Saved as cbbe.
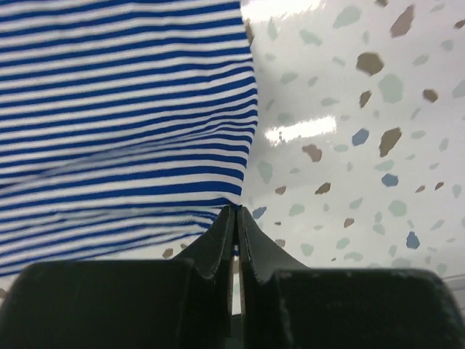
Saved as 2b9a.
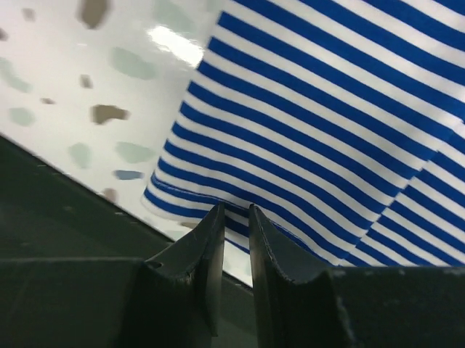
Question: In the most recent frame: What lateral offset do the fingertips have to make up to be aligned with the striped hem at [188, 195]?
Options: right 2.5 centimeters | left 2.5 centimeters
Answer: left 2.5 centimeters

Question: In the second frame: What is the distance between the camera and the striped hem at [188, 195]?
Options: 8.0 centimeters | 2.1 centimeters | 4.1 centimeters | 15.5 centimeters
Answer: 15.5 centimeters

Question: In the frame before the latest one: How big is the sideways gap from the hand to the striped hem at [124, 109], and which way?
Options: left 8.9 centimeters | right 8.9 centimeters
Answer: left 8.9 centimeters

